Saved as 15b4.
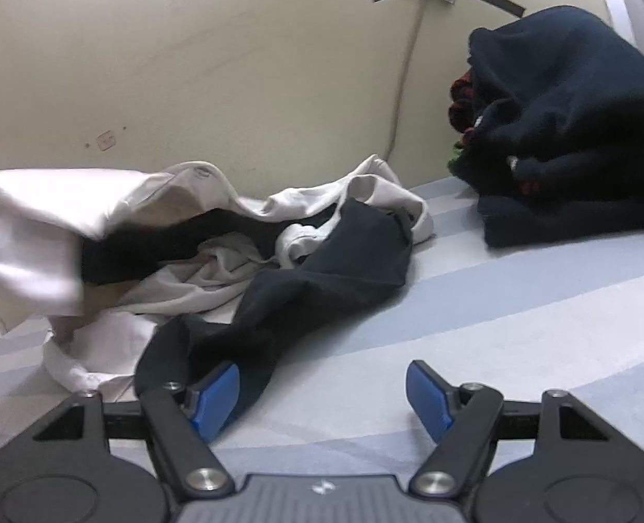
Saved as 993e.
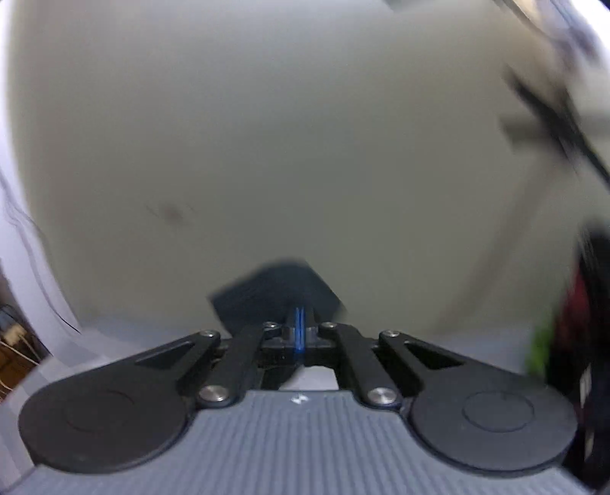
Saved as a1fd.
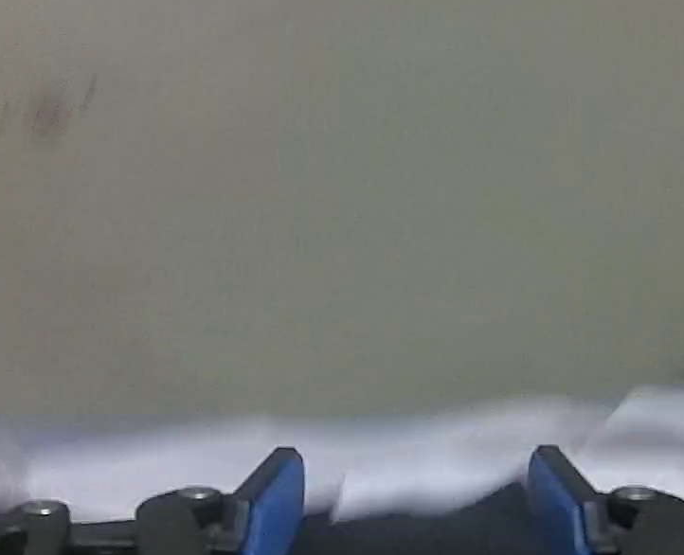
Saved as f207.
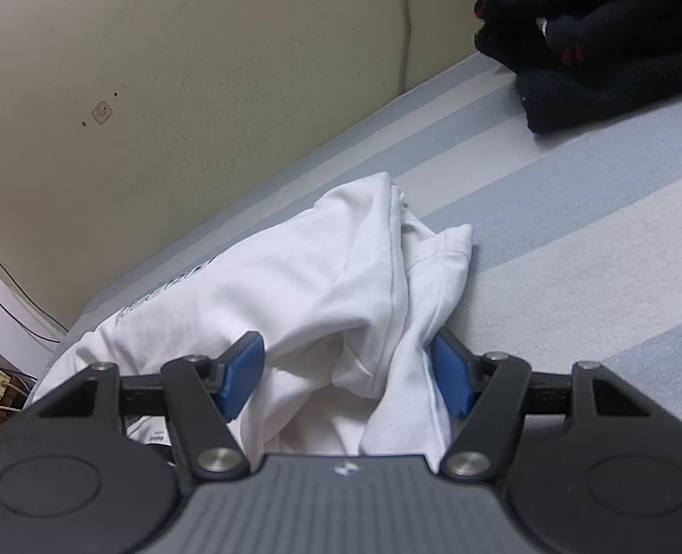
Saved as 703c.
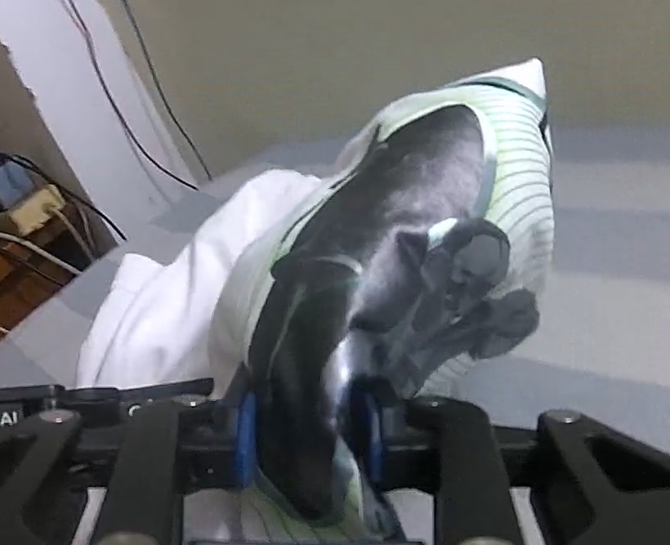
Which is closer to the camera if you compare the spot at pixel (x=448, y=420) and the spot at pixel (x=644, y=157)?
It's the spot at pixel (x=448, y=420).
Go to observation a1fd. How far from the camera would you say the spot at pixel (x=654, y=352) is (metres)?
About 0.519 metres from the camera.
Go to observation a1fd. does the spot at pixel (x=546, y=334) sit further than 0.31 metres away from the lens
Yes
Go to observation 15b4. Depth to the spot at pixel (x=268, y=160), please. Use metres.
Somewhere near 0.497 metres.
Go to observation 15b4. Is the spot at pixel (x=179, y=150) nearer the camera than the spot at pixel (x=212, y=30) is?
No
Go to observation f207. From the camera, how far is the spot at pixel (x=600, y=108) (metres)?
Roughly 0.167 metres from the viewpoint.
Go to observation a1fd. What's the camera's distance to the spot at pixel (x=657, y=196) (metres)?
Somewhere near 0.477 metres.
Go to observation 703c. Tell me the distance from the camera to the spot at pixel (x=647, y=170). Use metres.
I'd estimate 0.297 metres.
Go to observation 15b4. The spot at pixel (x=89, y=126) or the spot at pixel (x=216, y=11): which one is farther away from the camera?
The spot at pixel (x=89, y=126) is the more distant one.
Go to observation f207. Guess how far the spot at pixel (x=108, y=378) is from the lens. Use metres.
0.080 metres from the camera.
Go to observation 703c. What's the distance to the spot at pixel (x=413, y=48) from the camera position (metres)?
About 0.392 metres.
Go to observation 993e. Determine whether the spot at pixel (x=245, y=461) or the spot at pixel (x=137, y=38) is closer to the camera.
The spot at pixel (x=245, y=461) is closest.
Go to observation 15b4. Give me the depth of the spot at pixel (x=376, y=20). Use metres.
Its depth is about 0.411 metres.
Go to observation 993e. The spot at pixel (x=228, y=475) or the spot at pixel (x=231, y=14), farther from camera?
The spot at pixel (x=231, y=14) lies farther out.
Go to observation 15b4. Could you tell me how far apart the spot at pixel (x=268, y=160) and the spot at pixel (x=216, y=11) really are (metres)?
Just about 0.219 metres.
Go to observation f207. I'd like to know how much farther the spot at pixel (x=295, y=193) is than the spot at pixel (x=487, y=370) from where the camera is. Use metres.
By about 0.284 metres.
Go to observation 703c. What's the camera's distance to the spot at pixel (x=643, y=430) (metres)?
I'd say 0.177 metres.
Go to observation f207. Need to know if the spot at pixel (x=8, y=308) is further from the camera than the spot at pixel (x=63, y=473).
Yes
